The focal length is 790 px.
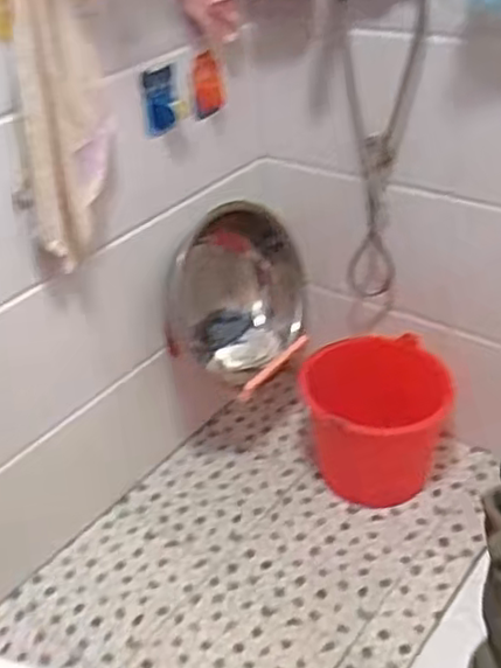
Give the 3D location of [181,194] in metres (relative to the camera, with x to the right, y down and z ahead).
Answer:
(-0.143, -0.288, 1.607)

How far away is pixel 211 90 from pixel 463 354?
0.767 m

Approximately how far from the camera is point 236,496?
5.684 ft

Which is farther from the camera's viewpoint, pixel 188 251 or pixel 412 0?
pixel 188 251

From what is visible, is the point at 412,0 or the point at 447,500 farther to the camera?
the point at 447,500

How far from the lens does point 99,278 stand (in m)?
1.552

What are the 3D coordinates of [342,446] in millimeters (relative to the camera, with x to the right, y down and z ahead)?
(198, 243, 1751)

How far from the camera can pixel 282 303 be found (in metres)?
1.763

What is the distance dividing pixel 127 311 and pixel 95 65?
1.694ft

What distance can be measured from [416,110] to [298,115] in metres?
0.276

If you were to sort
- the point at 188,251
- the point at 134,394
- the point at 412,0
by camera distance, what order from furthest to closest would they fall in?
1. the point at 134,394
2. the point at 188,251
3. the point at 412,0

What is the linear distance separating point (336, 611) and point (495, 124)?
951mm

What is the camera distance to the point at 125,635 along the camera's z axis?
145.4 cm

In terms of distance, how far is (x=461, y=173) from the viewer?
1543 millimetres

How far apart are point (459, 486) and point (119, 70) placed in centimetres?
110.4

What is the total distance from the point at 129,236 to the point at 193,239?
0.571 feet

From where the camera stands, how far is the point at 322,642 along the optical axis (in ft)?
4.713

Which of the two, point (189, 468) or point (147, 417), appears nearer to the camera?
point (189, 468)

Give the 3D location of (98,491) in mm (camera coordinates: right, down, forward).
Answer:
(-425, 435, 2203)

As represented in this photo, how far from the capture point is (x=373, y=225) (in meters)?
1.654

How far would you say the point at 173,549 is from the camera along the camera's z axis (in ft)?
5.296

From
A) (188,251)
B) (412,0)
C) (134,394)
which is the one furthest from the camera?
(134,394)

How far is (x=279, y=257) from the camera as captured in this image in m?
1.730
